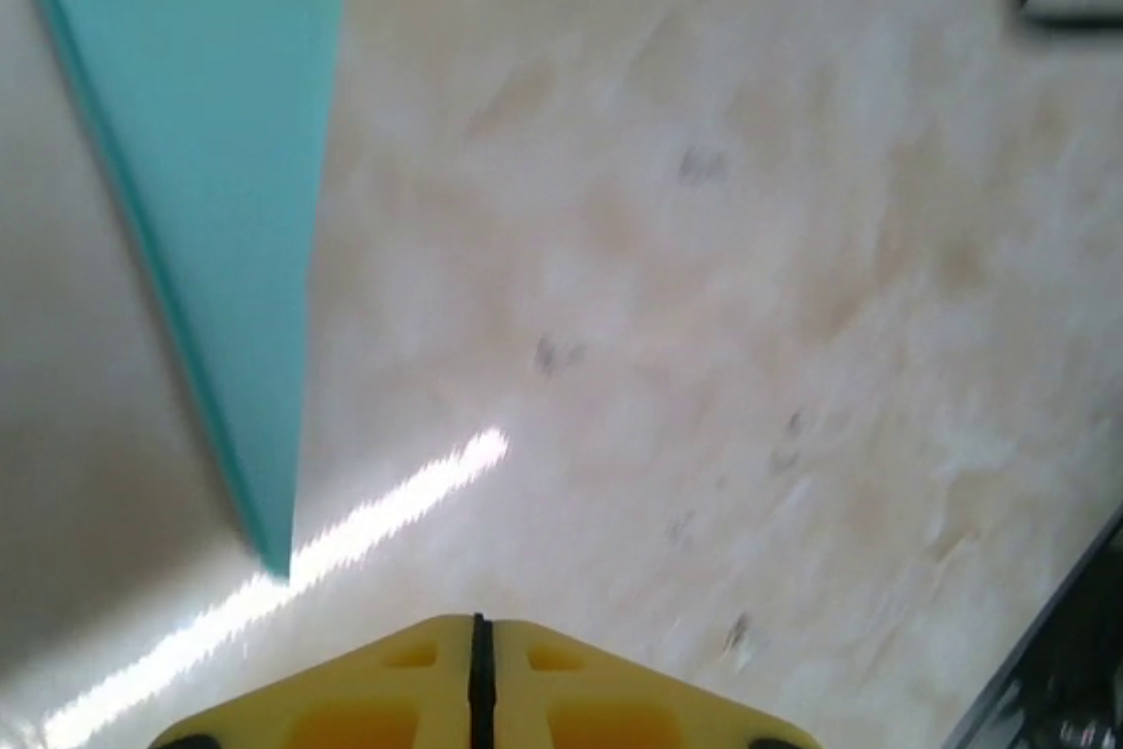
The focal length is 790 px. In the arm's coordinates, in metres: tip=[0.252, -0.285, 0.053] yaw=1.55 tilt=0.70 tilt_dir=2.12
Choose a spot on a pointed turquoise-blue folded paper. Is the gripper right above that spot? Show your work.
Pointed turquoise-blue folded paper: pixel (202, 124)
Going straight down, the gripper lands at: (333, 558)
Gap right in the image ≈ -0.019 m
Gap up in the image ≈ 0.067 m
Image right, in the arm's axes = (cos(yaw), sin(yaw)) = (cos(1.55), sin(1.55)) = (0.021, 1.000)
Image up, in the arm's axes = (-sin(yaw), cos(yaw)) = (-1.000, 0.021)
Move = gap right × image right + gap up × image up = -0.019 × (0.021, 1.000) + 0.067 × (-1.000, 0.021) = (-0.067, -0.018) m
New position = tip + move = (0.252, -0.285) + (-0.067, -0.018) = (0.185, -0.303) m
Distance to move = √((-0.067)² + (-0.018)²) = 0.069 m
Lined up (within 0.02 m)? 0.069 ≥ 0.02, so no
